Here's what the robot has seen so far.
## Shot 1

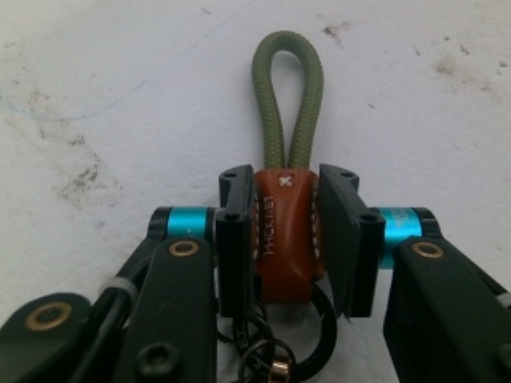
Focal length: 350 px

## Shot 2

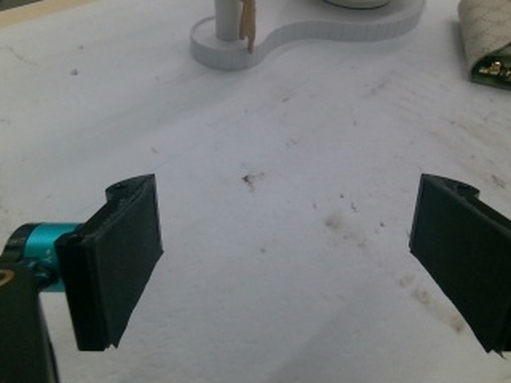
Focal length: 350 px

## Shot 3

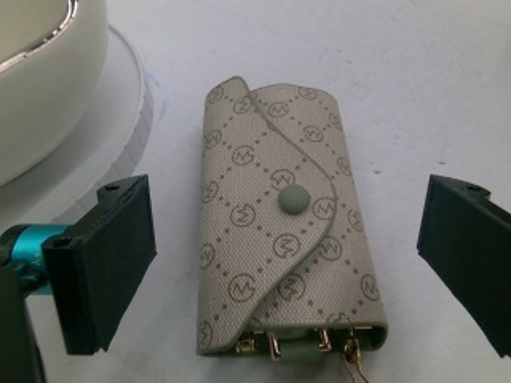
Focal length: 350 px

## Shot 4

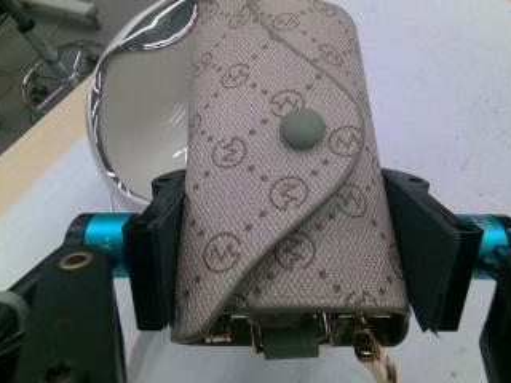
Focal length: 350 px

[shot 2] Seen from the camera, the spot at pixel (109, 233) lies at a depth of 7 cm.
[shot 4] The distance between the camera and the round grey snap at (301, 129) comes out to 7 cm.
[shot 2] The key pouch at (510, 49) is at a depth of 25 cm.
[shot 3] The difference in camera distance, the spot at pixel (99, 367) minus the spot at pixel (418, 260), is -3 cm.
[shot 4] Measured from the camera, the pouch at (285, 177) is 7 cm away.
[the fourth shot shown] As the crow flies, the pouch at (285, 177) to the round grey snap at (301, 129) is 1 cm.
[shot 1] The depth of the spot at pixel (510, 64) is 14 cm.
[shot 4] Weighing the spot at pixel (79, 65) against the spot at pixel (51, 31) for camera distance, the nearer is the spot at pixel (79, 65).
